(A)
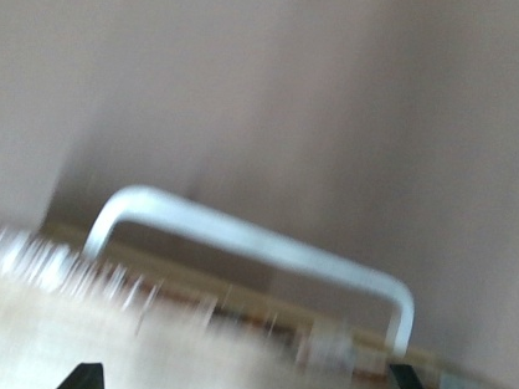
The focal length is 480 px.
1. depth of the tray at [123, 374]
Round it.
Around 25 cm
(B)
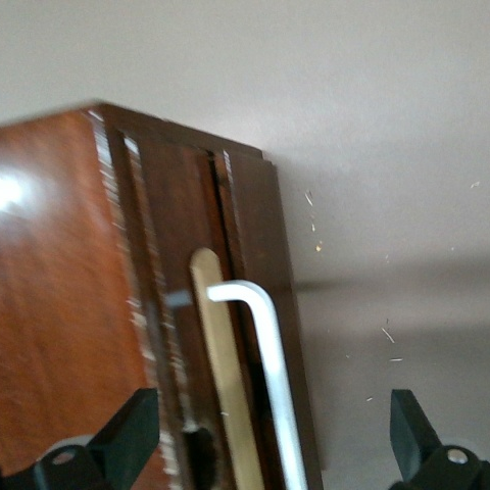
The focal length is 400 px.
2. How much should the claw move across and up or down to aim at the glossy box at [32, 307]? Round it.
Left by 11 cm, then up by 3 cm
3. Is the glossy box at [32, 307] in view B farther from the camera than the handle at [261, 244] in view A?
No
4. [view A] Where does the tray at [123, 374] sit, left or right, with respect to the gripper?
Left
